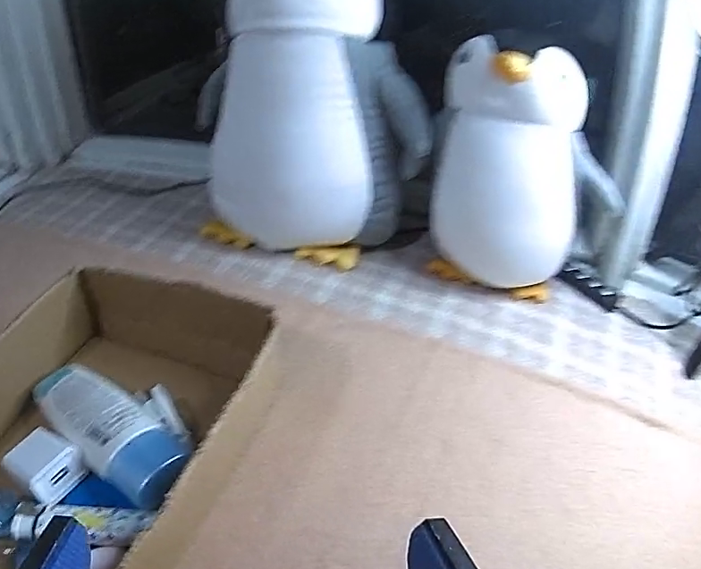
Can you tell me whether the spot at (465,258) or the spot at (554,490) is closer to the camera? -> The closer one is the spot at (554,490).
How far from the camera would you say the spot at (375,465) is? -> It's 31.9 cm away.
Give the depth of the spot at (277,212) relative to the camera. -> The camera is 46.3 cm from the spot at (277,212).
